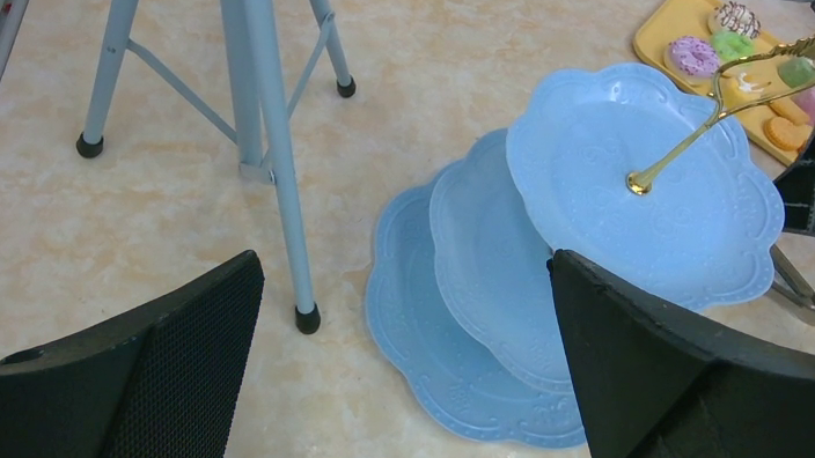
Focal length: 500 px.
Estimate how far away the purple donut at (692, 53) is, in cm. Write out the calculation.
True span: about 6.3 cm
Opposite edges: (673, 41), (714, 71)
Span in the image = sqrt((714 - 673)^2 + (71 - 41)^2) = 51 px
Distance = focal length * true span / span in the image = 500 * 6.3 / 51 = 61.8 cm
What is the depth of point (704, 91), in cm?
64.5
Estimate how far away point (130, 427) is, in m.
0.078
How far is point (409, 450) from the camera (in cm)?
37.7
